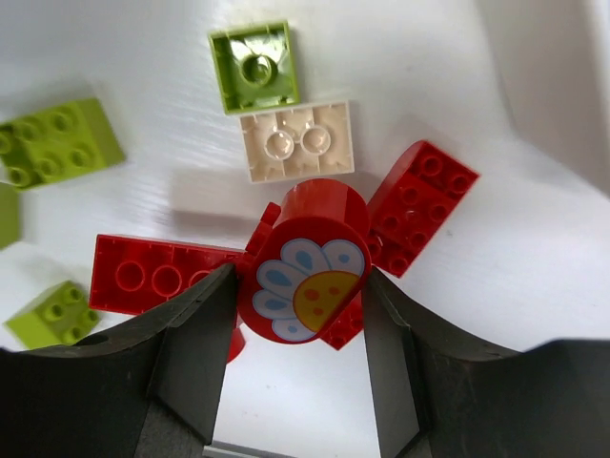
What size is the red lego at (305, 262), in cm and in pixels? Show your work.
Real span ≈ 6.5 cm
Opposite edges: (266, 337), (346, 185)
Apparent span = sqrt((346 - 266)^2 + (337 - 185)^2) = 172 px
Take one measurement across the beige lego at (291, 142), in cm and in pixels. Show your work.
Real span ≈ 4.6 cm
Opposite edges: (245, 148), (350, 136)
Apparent span = sqrt((350 - 245)^2 + (148 - 136)^2) = 106 px
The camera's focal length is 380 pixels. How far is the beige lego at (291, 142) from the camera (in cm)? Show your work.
Distance = focal length * real span / apparent span = 380 * 4.6 / 106 = 16.5 cm
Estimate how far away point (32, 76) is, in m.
0.172
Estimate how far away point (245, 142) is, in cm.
16.1
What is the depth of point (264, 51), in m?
0.152
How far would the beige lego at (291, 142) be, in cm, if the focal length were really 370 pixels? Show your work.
Distance = focal length * real span / apparent span = 370 * 4.6 / 106 = 16.1 cm
